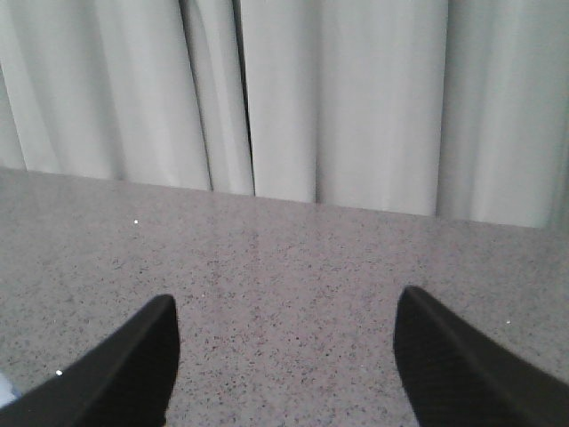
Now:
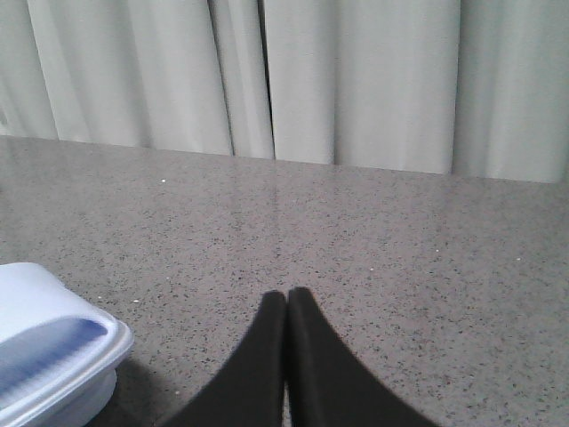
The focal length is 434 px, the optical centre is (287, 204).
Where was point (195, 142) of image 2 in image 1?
[171, 176]
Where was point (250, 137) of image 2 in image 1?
[228, 172]
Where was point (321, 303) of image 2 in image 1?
[302, 380]
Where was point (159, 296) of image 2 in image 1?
hidden
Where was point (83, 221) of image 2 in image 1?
[46, 272]
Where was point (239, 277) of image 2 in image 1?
[213, 346]
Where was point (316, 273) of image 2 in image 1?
[297, 340]
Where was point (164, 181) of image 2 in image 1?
[136, 222]
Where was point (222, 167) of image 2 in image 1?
[199, 205]
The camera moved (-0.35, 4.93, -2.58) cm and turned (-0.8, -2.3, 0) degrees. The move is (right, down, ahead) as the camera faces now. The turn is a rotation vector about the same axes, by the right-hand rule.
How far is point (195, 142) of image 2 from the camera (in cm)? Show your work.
Match in image 1: (171, 176)
Lens distortion: small
Corrected for the turn = (171, 176) rotated by (0.8, 2.3, 0) degrees = (189, 170)
Parallax in y = 170 - 142 = 28 px
Pixels from centre = 170 - 204 = -34 px
Depth = (focal length · move down - pixels from centre · move ahead) / parallax = (434 · 4.93 - (-34) · (-2.58)) / 28 = (2139.62 - 87.72) / 28 = 2051.9 / 28 = 73.3 cm
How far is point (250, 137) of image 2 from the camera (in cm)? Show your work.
Match in image 1: (228, 172)
Lens distortion: small
Corrected for the turn = (228, 172) rotated by (0.8, 2.3, 0) degrees = (246, 166)
Parallax in y = 166 - 137 = 29 px
Pixels from centre = 166 - 204 = -38 px
Depth = (focal length · move down - pixels from centre · move ahead) / parallax = (434 · 4.93 - (-38) · (-2.58)) / 29 = (2139.62 - 98.04) / 29 = 2041.58 / 29 = 70.4 cm
